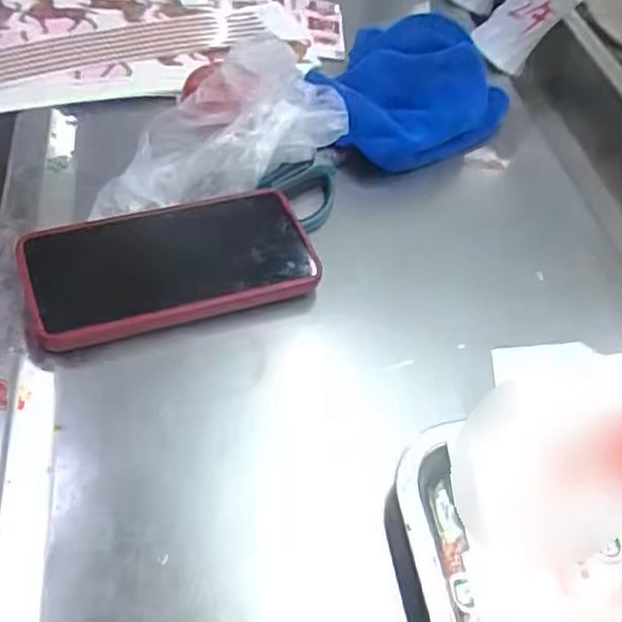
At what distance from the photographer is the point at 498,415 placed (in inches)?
14.83

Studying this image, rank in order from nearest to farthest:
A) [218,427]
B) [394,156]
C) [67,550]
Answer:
[67,550], [218,427], [394,156]

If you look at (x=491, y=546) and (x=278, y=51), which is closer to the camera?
(x=491, y=546)

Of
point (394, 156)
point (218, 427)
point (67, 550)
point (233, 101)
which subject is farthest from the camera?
point (394, 156)

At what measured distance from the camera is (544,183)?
56.3 centimetres

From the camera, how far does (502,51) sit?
702 millimetres

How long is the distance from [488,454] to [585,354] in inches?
3.13

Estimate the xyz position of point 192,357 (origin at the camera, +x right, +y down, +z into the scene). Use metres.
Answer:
(-0.065, 0.025, 0.403)

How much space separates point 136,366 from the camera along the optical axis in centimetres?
39.6

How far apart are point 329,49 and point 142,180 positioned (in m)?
0.301

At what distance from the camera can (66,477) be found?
35.1cm

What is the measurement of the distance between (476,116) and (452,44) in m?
0.064

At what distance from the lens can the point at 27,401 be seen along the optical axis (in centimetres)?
37.4

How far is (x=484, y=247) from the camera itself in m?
0.524

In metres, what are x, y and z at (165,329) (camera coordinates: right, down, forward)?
(-0.082, 0.010, 0.418)

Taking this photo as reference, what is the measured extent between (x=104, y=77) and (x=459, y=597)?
1.536 ft

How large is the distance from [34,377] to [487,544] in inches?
9.57

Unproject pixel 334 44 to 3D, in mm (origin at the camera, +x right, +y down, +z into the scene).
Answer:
(22, -252, 703)

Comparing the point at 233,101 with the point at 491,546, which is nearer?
the point at 491,546

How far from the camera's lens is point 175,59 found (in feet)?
2.007

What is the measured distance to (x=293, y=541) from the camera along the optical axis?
13.91 inches

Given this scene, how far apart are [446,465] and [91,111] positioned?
1.286 ft

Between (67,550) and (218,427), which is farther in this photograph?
(218,427)
